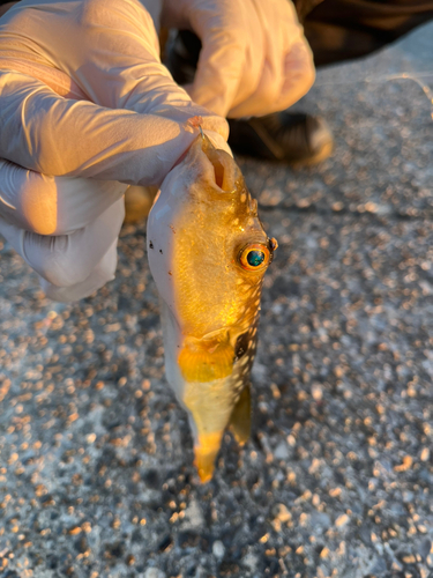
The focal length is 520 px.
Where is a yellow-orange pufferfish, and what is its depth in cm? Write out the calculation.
Location: (210, 291)
Edge pixels: (203, 135), (210, 475)
Size in pixels = √((210 - 203)² + (475 - 135)²) = 340 px
Actual size ≈ 12.5 cm
Depth = focal length · actual size / size in pixels = 520 · 12.5 / 340 = 19.1 cm
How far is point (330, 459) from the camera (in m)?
0.264
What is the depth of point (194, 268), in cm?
18.6
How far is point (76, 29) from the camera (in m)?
0.217
